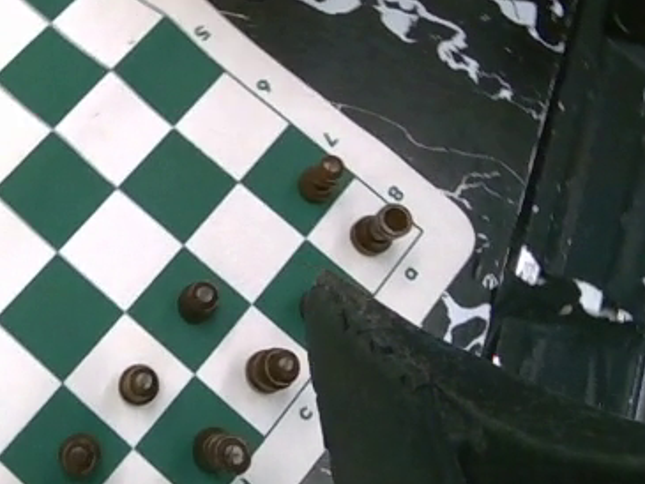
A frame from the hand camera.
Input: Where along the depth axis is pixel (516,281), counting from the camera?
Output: 355 millimetres
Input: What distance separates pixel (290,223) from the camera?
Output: 329 millimetres
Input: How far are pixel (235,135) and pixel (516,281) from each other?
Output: 136 millimetres
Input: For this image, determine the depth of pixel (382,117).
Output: 355 millimetres
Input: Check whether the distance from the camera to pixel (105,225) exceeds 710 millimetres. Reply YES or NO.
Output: NO
